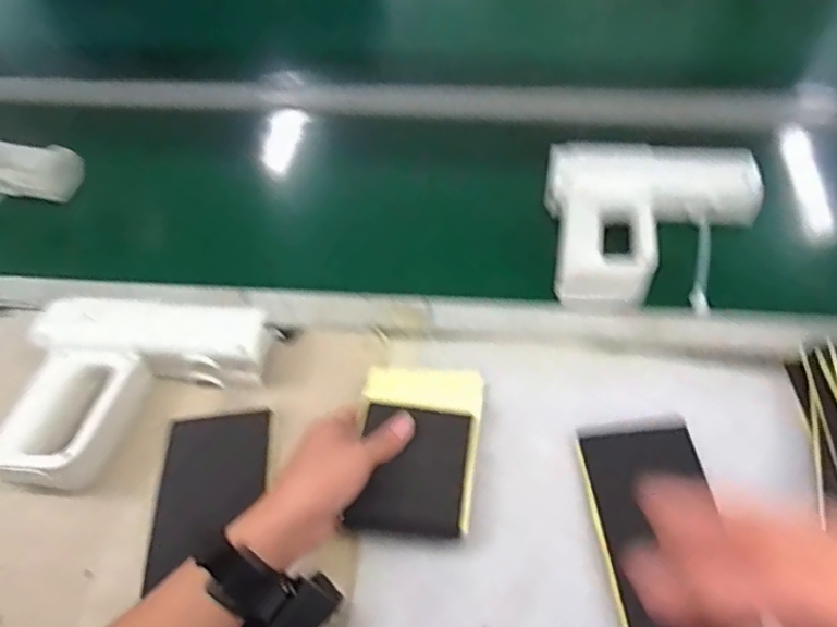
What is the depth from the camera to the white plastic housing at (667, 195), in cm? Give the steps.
Edges: (544, 199), (763, 199)
Physical size across the line of sight ≈ 22.3 cm
Size in pixels = 763 − 544 = 219 px
Focal length ≈ 680 px
Depth = focal length × physical size ÷ size in pixels = 680 × 22.3 ÷ 219 = 69.2 cm
